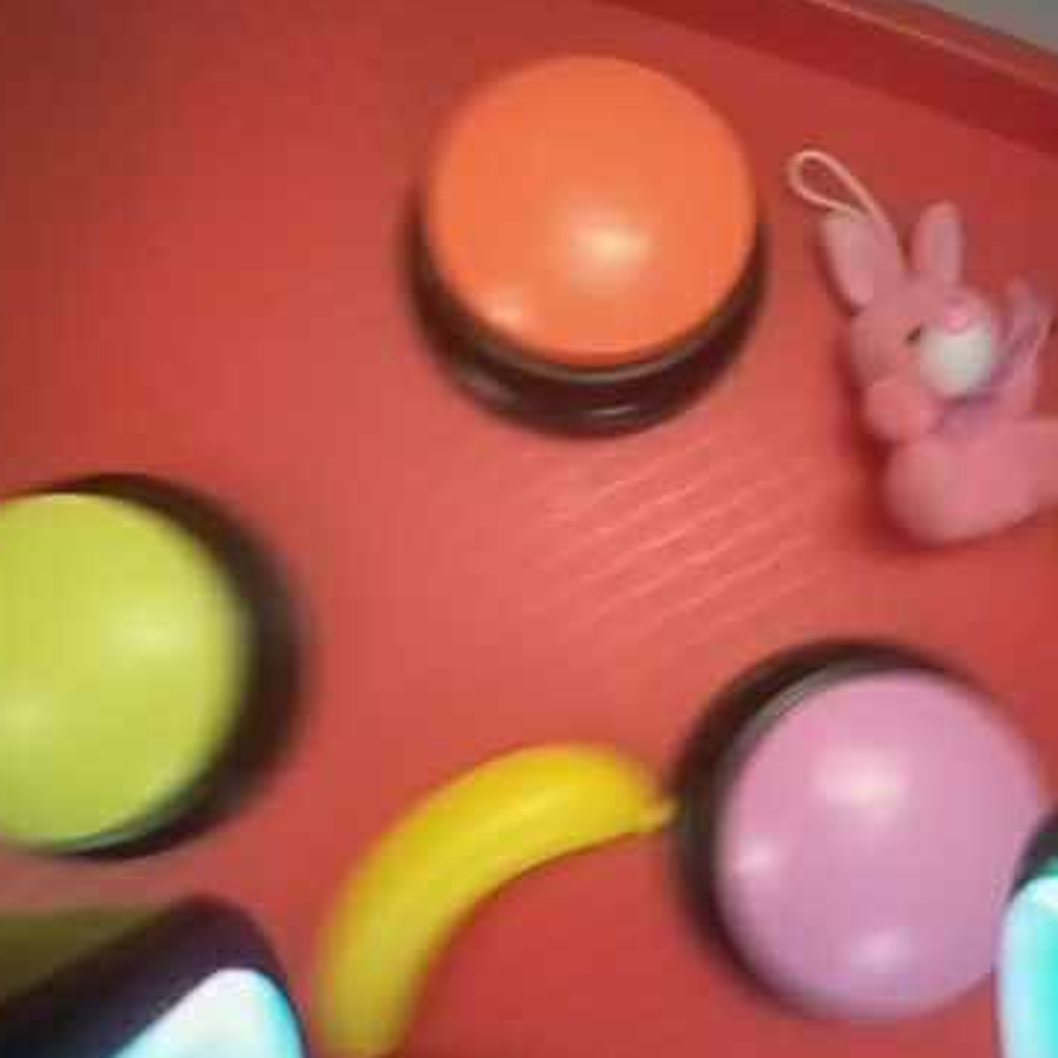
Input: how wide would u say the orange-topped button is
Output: ~74 millimetres
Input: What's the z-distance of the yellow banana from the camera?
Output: ~213 millimetres
